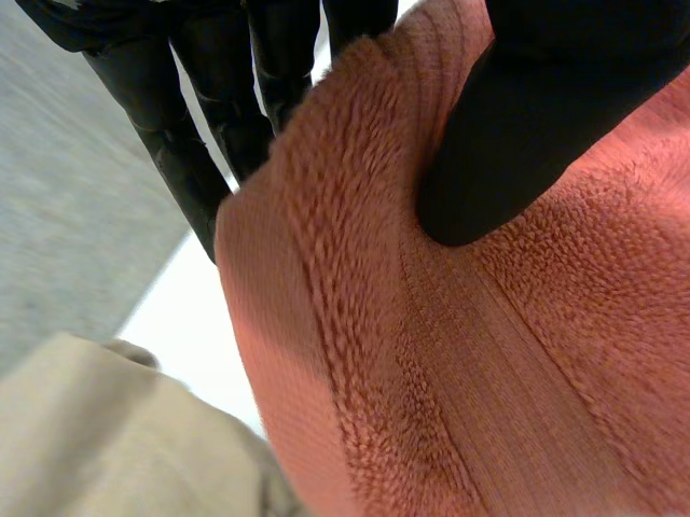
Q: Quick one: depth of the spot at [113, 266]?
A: 54.2 cm
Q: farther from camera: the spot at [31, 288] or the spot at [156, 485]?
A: the spot at [31, 288]
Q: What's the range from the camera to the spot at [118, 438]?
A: 20.7 cm
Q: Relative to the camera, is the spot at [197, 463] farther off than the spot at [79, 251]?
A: no
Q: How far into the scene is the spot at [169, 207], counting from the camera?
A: 58.4 cm
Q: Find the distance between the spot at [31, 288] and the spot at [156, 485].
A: 41.2 cm
